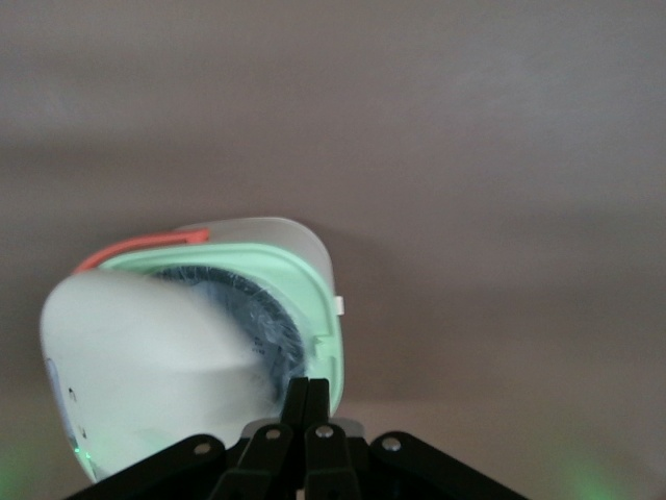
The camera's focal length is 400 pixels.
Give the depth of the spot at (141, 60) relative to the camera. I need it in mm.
The camera is 376 mm from the spot at (141, 60).
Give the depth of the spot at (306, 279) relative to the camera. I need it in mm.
The camera is 251 mm from the spot at (306, 279).
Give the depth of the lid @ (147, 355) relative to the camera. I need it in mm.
The camera is 178 mm from the lid @ (147, 355).
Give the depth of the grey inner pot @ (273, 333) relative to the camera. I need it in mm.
The camera is 230 mm from the grey inner pot @ (273, 333).
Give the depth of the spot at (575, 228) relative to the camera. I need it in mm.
The camera is 422 mm from the spot at (575, 228).
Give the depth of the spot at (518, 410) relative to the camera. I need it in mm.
The camera is 475 mm from the spot at (518, 410).
